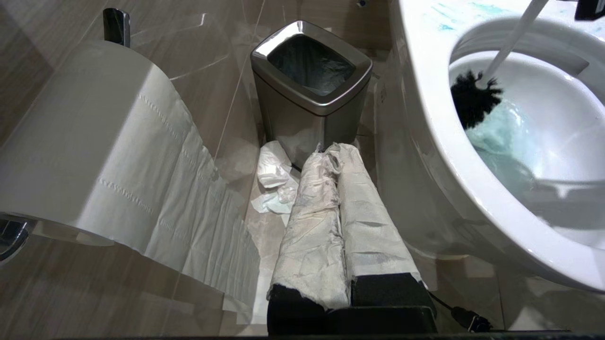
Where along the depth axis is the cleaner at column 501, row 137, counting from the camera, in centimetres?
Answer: Approx. 59.5 cm.
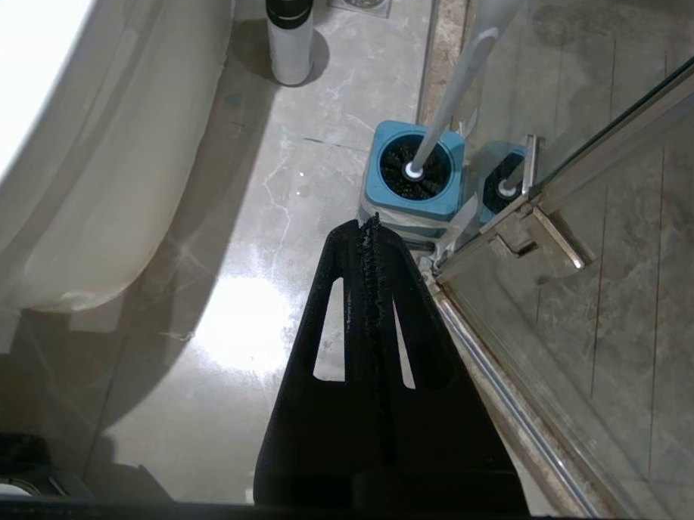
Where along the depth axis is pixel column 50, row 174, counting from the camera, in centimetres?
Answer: Approx. 30.3 cm.
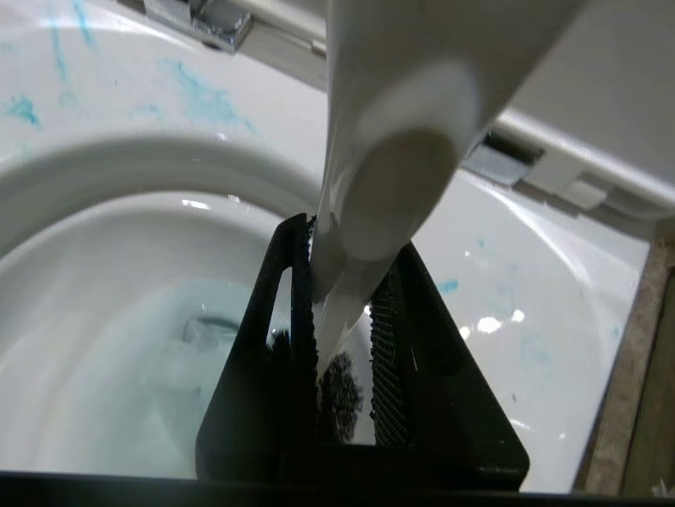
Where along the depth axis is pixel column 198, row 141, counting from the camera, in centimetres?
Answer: Approx. 24.2 cm.
